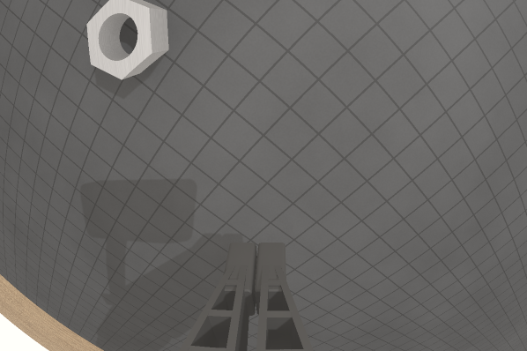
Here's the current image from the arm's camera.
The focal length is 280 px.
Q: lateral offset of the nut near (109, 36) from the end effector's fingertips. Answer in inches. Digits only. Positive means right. -2.6
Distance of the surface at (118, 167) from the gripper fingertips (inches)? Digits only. 3.7
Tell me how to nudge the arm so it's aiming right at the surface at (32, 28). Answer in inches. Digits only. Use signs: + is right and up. [-5.1, +4.4]
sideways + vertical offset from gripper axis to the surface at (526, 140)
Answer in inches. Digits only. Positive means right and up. [+6.1, +1.8]
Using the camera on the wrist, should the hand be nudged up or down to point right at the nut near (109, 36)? up
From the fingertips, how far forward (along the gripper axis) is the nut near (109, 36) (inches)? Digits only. 1.2
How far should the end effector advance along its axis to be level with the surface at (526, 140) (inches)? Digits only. 1.2
